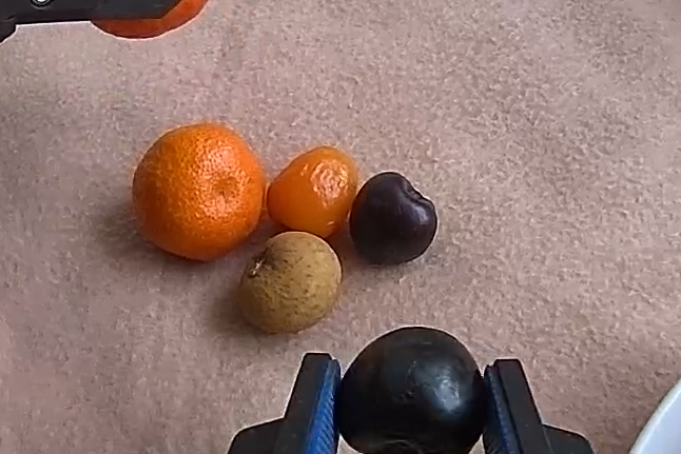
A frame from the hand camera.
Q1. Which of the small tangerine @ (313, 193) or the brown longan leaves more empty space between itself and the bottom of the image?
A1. The small tangerine

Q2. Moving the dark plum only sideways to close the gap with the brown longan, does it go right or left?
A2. Left

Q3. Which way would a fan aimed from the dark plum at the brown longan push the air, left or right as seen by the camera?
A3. Left

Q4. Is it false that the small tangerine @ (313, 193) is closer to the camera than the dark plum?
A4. Yes

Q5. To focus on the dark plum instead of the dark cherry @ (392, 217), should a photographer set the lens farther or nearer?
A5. Nearer

